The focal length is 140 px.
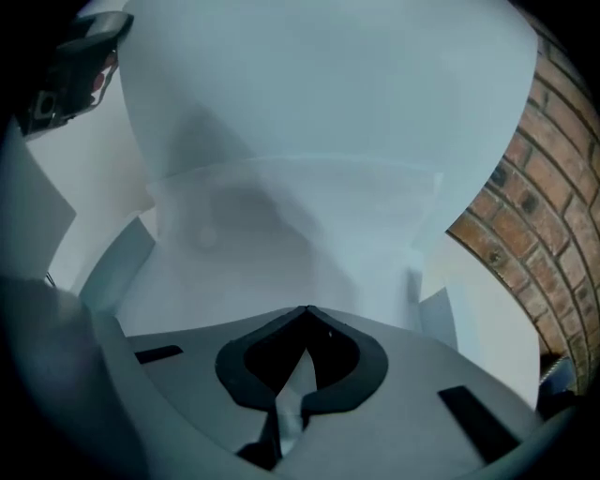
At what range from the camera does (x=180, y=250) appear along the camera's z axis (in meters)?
0.13

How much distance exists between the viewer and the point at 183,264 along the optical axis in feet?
0.41

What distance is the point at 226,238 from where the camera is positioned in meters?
0.14

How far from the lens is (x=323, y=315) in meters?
0.09

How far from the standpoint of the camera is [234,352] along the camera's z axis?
0.05 m

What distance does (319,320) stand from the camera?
86 mm

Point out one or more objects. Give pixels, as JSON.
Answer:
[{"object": "pale sheet", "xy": [300, 113]}]

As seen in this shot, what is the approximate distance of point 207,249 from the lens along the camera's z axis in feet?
0.45

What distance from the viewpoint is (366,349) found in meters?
0.06
